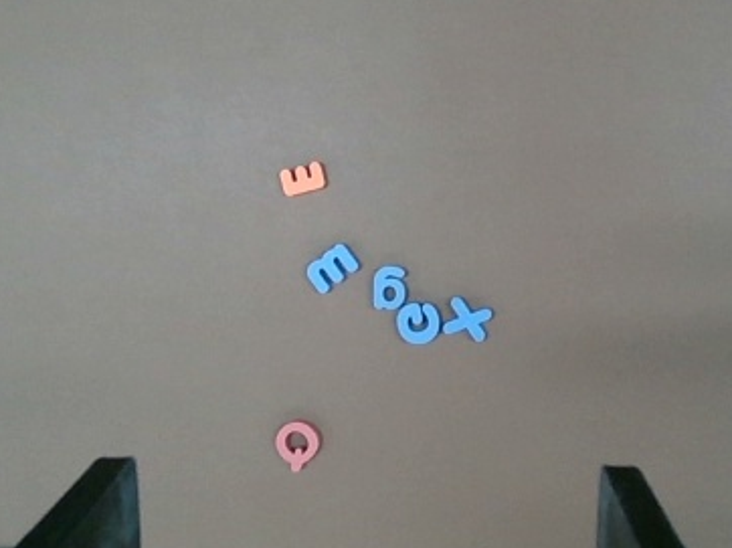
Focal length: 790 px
Q: Does the spot at (407, 526) appear closer to the camera than the spot at (118, 546) in this picture? Return a boolean.
A: False
Q: Can you tell how far the spot at (205, 492) is from the camera (centimetres)?
A: 64 cm
Q: Could you estimate how far the spot at (387, 19) is from the camera (centimetres)?
A: 58 cm
Q: Depth reading at the spot at (629, 83) (centimetres)?
A: 56 cm
Q: Depth of the spot at (395, 540) from the viewer (centimetres)?
A: 63 cm
